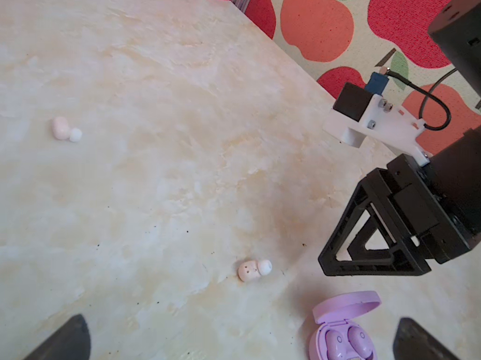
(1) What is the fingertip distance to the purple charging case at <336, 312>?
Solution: 183 mm
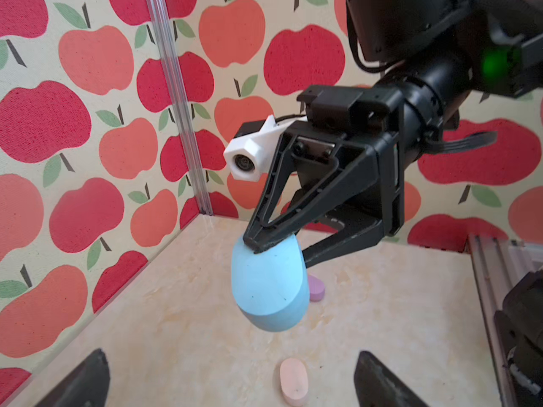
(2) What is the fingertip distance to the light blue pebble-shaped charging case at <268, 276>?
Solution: 50 mm
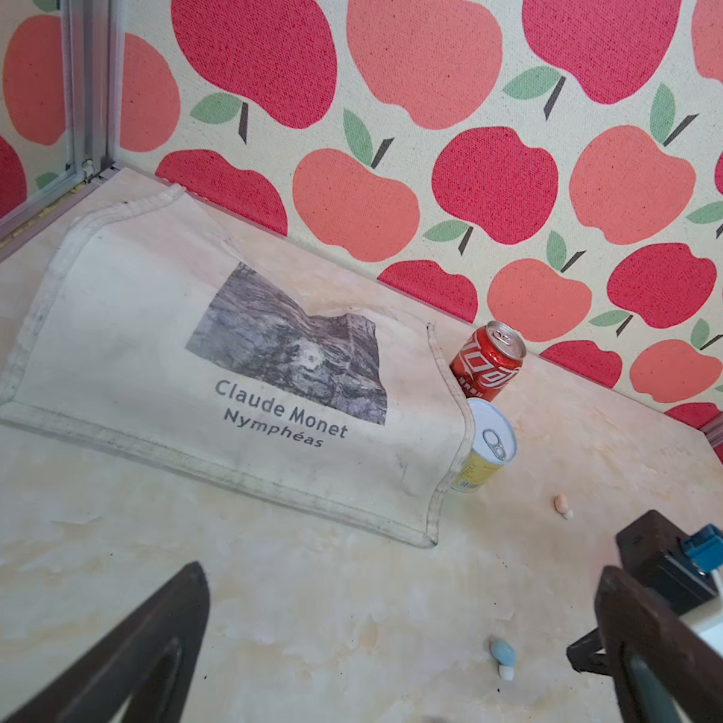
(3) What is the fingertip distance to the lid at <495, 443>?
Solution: 341 mm
